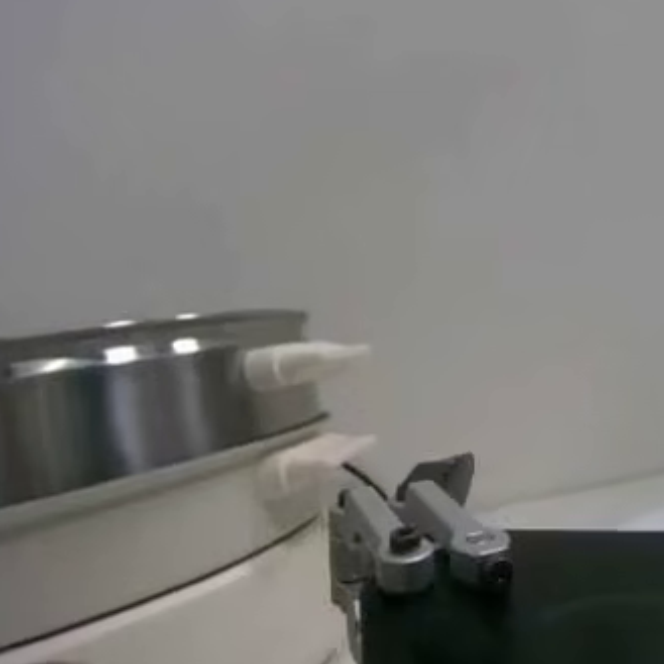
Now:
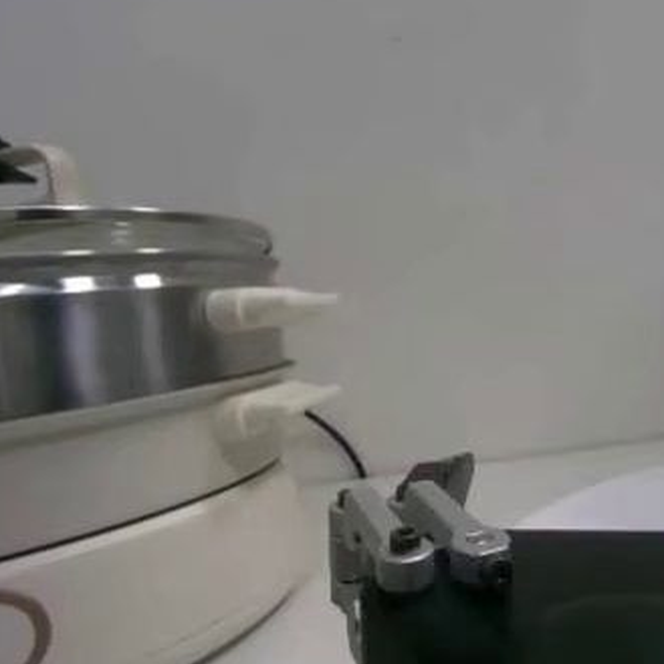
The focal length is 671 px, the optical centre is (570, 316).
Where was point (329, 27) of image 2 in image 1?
[343, 83]
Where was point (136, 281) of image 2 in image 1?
[175, 347]
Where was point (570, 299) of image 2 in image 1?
[594, 332]
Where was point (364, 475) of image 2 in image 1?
hidden
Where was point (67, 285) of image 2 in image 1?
[110, 356]
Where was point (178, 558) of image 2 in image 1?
[228, 620]
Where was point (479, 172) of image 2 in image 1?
[496, 213]
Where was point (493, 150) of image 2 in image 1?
[509, 190]
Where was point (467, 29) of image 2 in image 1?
[476, 75]
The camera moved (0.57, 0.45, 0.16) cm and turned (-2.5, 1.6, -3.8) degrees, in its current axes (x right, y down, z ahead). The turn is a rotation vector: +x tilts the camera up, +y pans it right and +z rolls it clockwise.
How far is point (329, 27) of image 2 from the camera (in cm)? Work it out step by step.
Same point in image 1: (343, 83)
Lens distortion: small
Corrected for the turn = (343, 83) rotated by (2.5, -1.6, 3.8) degrees = (335, 32)
Shift in x = 335 − 329 = 6 px, too small to triangulate
Depth by eye ≈ 68.2 cm
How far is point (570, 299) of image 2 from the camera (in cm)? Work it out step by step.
Same point in image 1: (594, 332)
Lens distortion: small
Corrected for the turn = (594, 332) rotated by (2.5, -1.6, 3.8) degrees = (575, 304)
Shift in x = 575 − 570 = 5 px, too small to triangulate
Depth by eye ≈ 69.4 cm
